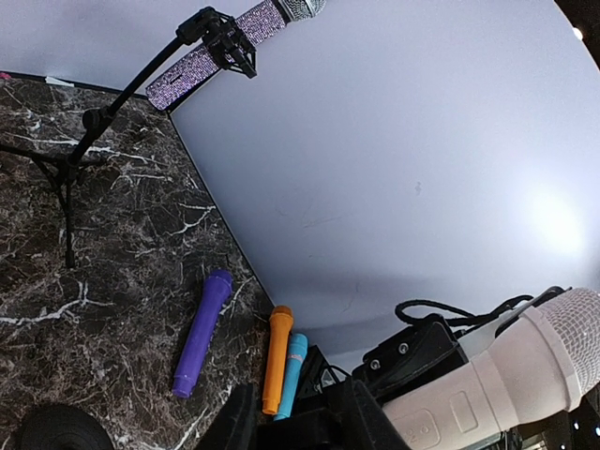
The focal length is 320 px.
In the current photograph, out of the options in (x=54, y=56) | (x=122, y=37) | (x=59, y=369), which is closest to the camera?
(x=59, y=369)

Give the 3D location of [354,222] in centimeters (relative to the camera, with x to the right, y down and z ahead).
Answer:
(13.5, -0.8, 68.5)

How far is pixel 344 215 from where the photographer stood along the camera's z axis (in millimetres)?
689

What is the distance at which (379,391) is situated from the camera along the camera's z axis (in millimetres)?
181

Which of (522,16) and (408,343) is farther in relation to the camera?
(522,16)

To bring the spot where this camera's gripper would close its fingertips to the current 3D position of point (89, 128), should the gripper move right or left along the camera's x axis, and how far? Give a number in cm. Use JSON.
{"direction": "left", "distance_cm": 21.2}

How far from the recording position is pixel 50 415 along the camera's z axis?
21.8 centimetres

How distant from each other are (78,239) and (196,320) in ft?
0.682

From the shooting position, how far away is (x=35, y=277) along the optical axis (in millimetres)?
280

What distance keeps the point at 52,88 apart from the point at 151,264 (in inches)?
13.86

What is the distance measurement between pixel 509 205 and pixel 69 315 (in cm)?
78.1

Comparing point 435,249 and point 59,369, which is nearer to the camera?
point 59,369

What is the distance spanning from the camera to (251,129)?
2.373 feet

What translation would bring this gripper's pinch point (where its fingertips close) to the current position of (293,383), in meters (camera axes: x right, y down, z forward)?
(0.001, 0.238, 0.456)

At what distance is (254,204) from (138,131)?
313mm

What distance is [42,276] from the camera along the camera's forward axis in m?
0.291

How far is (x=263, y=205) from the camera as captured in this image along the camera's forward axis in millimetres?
743

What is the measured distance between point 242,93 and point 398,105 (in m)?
0.362

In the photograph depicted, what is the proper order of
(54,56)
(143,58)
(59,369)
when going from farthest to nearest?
(143,58), (54,56), (59,369)

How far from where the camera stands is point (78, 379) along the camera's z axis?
0.270m

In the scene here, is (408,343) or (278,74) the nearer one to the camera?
(408,343)

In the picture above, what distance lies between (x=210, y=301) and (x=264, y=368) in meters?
0.182

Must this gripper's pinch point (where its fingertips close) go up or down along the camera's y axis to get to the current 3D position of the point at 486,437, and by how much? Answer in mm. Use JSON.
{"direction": "down", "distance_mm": 66}

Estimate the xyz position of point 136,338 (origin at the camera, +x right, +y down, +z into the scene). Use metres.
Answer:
(-0.203, 0.147, 0.368)

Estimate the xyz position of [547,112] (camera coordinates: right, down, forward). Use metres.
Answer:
(0.548, -0.243, 0.507)

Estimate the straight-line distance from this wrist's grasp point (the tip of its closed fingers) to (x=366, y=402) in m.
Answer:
0.025

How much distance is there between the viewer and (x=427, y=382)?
0.586 ft
